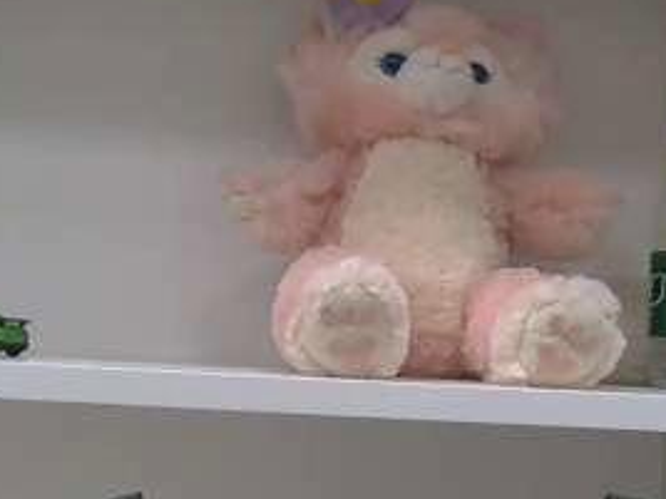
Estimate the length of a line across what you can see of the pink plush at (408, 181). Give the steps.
Actual span ≈ 23.3 cm
Opposite edges: (227, 181), (595, 181)
Span in the image = 595 − 227 = 368 px
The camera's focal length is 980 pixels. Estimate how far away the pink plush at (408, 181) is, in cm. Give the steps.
Depth = focal length × actual span ÷ span in the image = 980 × 23.3 ÷ 368 = 62.0 cm
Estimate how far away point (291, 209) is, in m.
0.595
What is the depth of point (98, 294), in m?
0.713
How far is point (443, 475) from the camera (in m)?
0.721
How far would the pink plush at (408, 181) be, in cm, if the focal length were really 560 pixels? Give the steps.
Depth = focal length × actual span ÷ span in the image = 560 × 23.3 ÷ 368 = 35.5 cm
